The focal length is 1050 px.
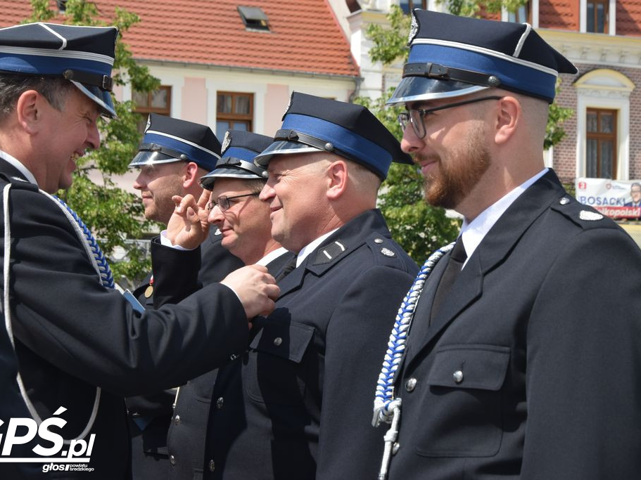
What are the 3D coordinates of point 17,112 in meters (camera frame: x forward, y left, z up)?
(3.17, 0.92, 0.39)

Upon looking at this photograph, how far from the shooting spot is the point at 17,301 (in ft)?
9.48

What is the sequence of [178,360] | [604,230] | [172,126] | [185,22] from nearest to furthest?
[604,230], [178,360], [172,126], [185,22]

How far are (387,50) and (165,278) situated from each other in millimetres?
14715

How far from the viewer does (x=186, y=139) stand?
21.4 ft

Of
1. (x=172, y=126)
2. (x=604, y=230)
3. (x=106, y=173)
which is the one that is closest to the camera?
(x=604, y=230)

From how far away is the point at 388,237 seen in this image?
4.04 m

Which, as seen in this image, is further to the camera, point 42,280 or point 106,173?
point 106,173

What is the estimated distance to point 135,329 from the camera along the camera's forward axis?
2966mm

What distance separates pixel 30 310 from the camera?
2889 mm

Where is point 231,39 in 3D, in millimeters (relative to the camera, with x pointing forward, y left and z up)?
(23726, 2004, 4548)

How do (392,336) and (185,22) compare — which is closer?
(392,336)

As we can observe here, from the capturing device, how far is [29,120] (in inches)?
125

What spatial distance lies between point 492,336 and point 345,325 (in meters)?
1.02

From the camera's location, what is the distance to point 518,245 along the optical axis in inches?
106

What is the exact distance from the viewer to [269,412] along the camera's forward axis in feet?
12.1

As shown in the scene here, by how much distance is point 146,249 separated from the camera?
62.4 ft

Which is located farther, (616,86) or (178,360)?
(616,86)

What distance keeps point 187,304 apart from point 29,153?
667mm

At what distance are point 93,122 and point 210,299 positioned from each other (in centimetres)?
71

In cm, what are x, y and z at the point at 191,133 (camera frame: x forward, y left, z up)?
(654, 81, 67)

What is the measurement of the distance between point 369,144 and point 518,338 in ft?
5.91

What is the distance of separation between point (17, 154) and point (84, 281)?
1.65 ft
